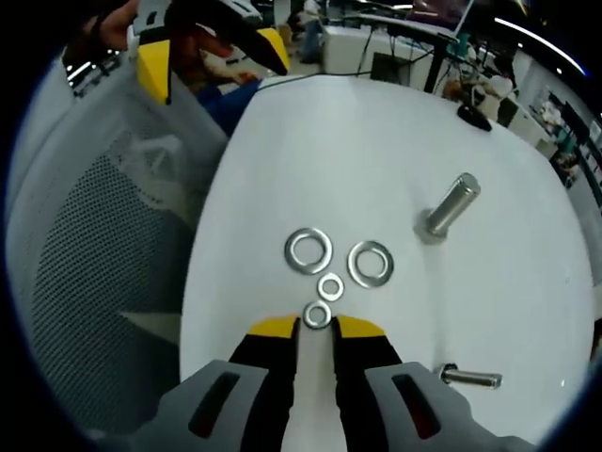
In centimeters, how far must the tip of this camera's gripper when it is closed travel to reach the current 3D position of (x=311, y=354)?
2.4

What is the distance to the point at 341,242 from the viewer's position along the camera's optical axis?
15.0 cm

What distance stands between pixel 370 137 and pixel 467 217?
5.79 inches

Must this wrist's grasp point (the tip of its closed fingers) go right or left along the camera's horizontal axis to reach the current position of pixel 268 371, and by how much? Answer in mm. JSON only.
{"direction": "left", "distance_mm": 17}

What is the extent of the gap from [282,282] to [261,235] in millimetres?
41

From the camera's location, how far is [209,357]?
107mm

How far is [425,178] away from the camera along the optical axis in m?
0.186

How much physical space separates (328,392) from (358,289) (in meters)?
0.076

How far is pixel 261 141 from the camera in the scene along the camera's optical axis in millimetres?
212

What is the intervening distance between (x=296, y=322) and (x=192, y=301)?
8.7 centimetres

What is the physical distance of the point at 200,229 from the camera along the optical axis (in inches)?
6.16

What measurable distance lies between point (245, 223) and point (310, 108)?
0.200 meters

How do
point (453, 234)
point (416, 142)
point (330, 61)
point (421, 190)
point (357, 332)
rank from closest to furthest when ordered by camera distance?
point (357, 332) → point (453, 234) → point (421, 190) → point (416, 142) → point (330, 61)

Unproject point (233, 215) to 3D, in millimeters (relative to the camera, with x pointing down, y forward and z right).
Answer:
(-12, 163, -64)

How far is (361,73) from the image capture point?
299 mm

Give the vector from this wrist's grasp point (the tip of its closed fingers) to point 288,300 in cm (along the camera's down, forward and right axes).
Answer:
(-1.3, 0.4, -1.7)

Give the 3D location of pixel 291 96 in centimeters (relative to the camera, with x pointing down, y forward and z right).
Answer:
(-21.8, 27.5, -2.8)

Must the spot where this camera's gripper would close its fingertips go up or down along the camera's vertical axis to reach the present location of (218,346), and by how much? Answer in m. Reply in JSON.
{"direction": "down", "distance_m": 0.020}

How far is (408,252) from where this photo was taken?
0.145 metres

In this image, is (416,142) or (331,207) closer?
(331,207)

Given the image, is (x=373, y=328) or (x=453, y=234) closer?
(x=373, y=328)

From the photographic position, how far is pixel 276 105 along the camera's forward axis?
257 millimetres

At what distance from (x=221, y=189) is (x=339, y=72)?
7.073 ft

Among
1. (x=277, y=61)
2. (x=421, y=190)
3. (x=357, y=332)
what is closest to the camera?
(x=357, y=332)

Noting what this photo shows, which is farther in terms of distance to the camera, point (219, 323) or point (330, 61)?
point (330, 61)

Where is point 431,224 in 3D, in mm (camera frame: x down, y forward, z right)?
(-4, 139, 100)

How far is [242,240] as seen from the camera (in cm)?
15.2
